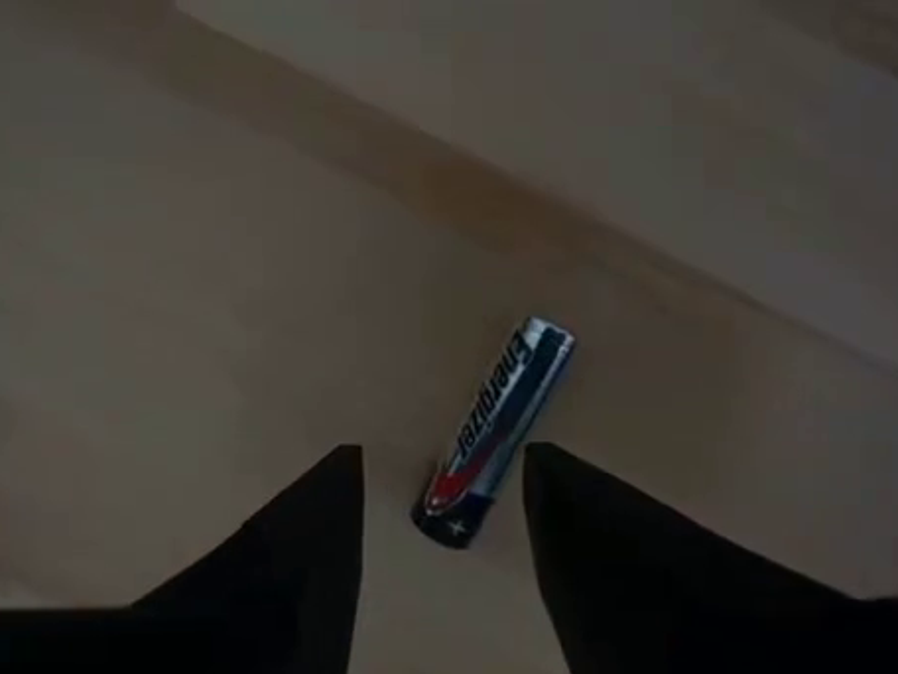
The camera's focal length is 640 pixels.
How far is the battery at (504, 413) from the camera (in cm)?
13.5
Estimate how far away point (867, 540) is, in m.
0.13
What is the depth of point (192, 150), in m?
0.13
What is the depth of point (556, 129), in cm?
12.1
